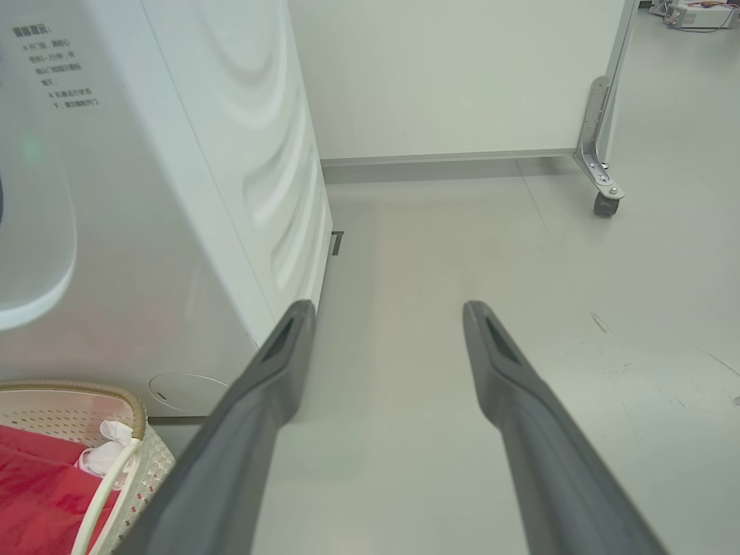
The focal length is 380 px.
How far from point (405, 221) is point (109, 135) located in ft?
2.149

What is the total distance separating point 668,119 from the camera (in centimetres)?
111.7

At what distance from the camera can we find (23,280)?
34.9 cm

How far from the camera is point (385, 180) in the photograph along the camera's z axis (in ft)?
3.209

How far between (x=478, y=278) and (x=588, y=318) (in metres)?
0.189

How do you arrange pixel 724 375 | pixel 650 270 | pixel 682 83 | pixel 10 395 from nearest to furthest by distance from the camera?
pixel 10 395, pixel 724 375, pixel 650 270, pixel 682 83

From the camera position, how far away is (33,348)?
392 millimetres

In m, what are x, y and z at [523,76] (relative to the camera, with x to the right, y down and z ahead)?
(0.308, -0.402, 0.749)

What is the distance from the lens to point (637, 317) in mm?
600

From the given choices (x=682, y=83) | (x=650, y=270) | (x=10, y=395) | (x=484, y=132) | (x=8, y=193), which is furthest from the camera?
(x=682, y=83)

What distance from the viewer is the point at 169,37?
250 millimetres

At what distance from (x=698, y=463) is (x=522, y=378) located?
54.3 centimetres

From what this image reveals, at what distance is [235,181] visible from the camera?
34.6 cm

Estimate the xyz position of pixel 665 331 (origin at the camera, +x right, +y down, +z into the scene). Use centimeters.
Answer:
(46.1, 8.5, 57.5)

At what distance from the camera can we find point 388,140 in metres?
0.871

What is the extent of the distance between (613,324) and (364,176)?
66.7 cm

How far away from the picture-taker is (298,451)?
48.3 cm

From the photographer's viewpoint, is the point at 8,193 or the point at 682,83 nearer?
the point at 8,193

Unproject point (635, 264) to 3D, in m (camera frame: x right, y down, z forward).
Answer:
(0.491, -0.023, 0.687)

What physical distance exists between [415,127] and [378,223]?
0.758ft

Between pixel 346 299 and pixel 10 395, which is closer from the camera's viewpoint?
pixel 10 395

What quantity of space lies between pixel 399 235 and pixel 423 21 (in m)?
0.405

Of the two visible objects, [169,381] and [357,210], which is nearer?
[169,381]
